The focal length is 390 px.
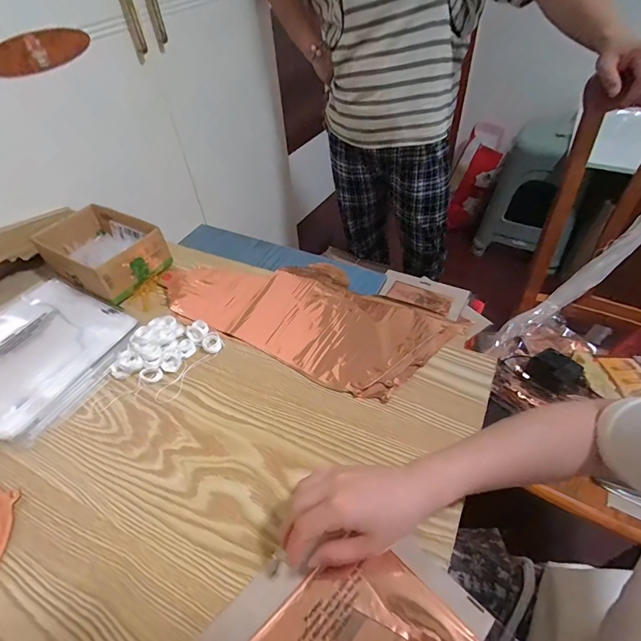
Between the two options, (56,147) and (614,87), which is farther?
(56,147)

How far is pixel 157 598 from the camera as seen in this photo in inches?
13.40

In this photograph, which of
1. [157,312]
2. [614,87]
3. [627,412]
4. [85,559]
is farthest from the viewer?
[614,87]

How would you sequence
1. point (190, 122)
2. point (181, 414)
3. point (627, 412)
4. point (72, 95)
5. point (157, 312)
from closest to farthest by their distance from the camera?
point (627, 412), point (181, 414), point (157, 312), point (72, 95), point (190, 122)

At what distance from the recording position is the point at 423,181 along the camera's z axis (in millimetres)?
1079

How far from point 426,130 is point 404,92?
10.4cm

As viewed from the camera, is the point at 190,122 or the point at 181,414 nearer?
the point at 181,414

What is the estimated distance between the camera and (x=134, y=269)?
60.7 centimetres

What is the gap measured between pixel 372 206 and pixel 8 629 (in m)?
1.150

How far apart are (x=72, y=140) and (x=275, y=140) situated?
0.655m

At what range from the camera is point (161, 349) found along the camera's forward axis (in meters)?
0.518

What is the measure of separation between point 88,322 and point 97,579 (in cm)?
34.5

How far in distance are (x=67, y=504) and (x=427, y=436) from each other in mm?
388

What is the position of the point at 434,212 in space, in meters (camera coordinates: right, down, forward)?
(0.336, -0.321, 1.141)

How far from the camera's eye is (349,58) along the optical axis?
0.937m

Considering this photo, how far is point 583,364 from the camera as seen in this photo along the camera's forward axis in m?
0.837

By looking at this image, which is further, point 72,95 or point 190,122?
point 190,122

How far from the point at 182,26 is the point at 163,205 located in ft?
2.064

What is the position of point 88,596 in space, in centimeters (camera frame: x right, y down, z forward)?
(-20.8, 24.8, 34.5)

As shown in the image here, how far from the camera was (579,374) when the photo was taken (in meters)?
0.813

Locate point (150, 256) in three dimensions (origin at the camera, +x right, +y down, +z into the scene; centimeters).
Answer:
(-27.6, -10.4, 62.6)

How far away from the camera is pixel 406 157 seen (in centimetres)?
101.5

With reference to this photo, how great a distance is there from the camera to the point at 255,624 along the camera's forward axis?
32.3cm
